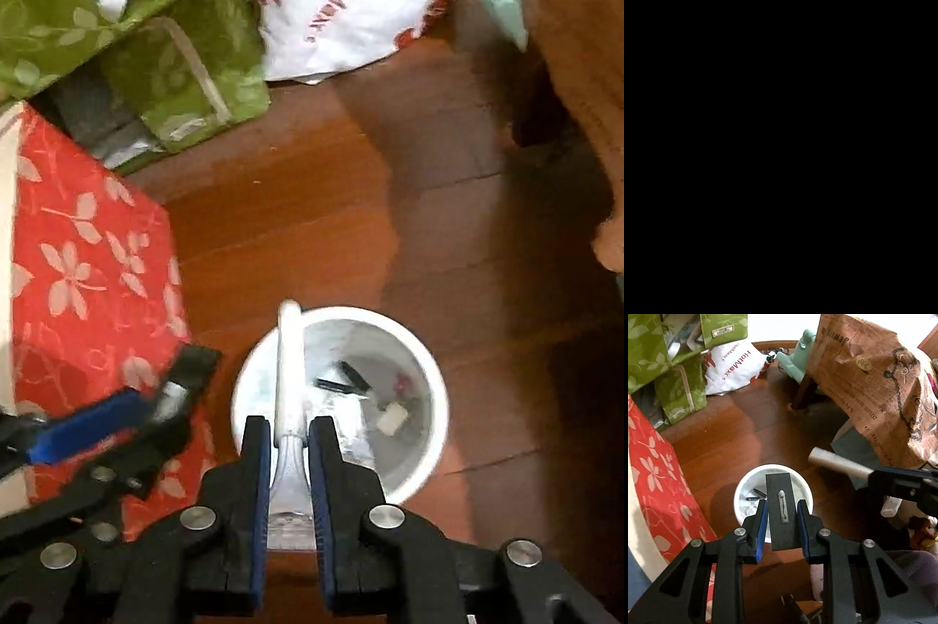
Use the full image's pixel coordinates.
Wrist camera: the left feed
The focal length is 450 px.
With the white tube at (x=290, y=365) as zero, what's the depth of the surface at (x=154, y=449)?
2.4cm.

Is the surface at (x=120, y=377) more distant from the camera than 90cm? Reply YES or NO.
NO.

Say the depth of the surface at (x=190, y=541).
6.7cm.

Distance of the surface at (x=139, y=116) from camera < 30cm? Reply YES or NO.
NO.

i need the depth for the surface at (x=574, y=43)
25.5cm.

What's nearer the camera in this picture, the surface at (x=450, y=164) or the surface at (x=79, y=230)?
The surface at (x=79, y=230).

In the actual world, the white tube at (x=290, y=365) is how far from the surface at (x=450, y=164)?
54.5cm.

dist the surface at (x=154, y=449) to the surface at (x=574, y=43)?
38.6cm.

